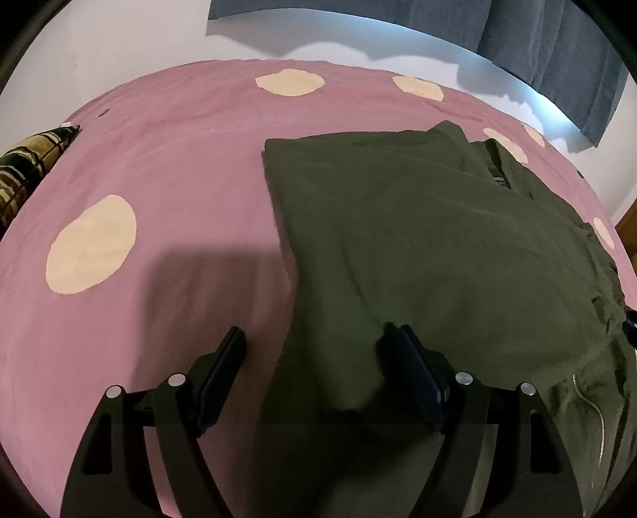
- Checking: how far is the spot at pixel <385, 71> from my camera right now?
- It's about 37.6 centimeters away.
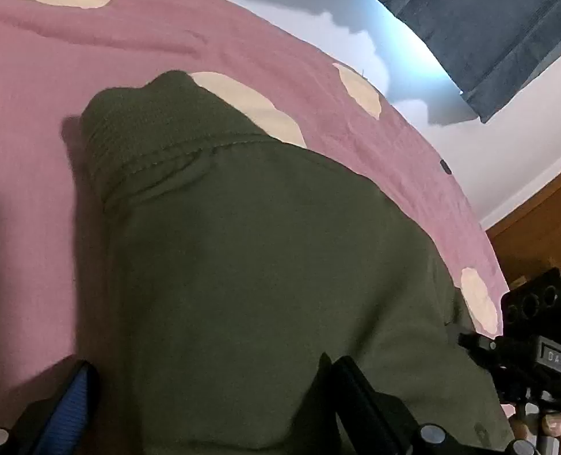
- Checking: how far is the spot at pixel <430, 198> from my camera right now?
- It's about 42.9 centimeters away.
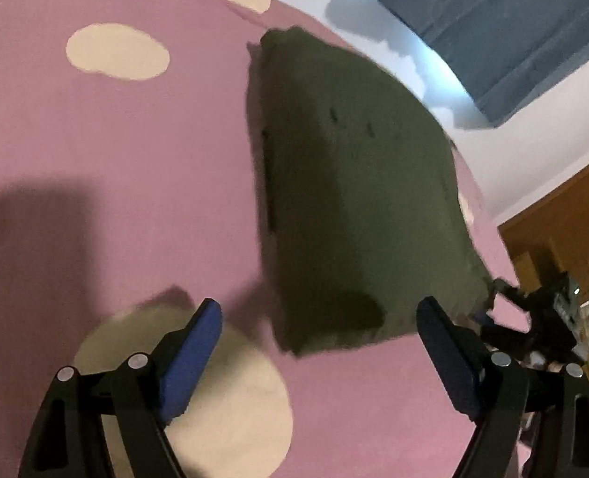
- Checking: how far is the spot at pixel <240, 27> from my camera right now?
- It's about 29.0 centimeters away.
